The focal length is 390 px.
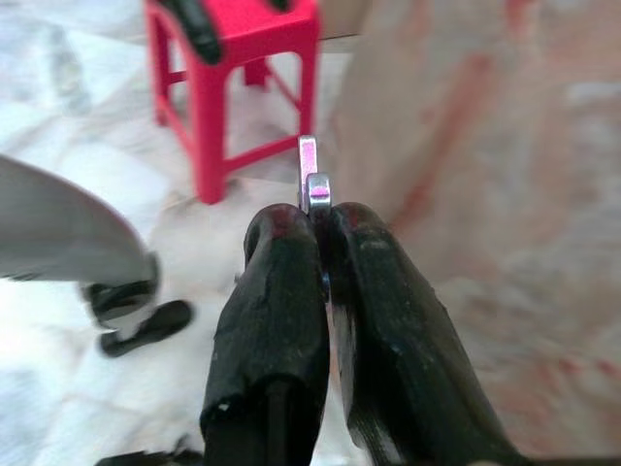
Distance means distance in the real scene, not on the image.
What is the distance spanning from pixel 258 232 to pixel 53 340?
0.840 metres

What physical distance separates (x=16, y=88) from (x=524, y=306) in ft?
4.245

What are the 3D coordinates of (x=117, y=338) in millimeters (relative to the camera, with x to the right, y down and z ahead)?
(-361, 209, 716)

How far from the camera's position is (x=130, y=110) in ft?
3.470

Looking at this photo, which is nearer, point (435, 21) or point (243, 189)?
point (435, 21)

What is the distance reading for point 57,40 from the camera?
45.30 inches

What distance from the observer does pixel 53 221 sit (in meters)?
0.334

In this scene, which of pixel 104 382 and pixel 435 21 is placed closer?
pixel 435 21

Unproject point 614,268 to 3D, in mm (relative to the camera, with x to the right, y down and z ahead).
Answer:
(139, 19, 176)

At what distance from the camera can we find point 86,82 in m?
1.086

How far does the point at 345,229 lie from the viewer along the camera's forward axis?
8.0cm

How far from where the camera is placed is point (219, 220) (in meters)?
0.929

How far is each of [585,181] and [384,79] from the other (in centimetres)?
16.4

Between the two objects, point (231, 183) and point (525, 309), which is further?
point (231, 183)

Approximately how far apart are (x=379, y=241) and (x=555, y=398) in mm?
220

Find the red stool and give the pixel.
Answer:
(243, 78)

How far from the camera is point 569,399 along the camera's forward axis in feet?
0.700

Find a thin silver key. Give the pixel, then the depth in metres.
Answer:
(310, 184), 0.100 metres

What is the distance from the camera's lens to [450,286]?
28.2cm
